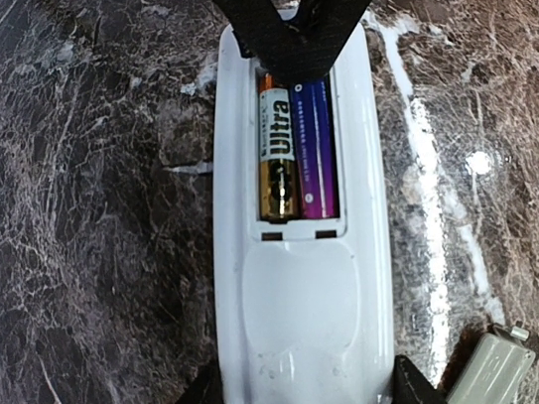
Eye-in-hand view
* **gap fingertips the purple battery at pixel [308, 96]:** 82 millimetres
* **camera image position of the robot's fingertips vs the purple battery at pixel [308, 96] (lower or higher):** lower
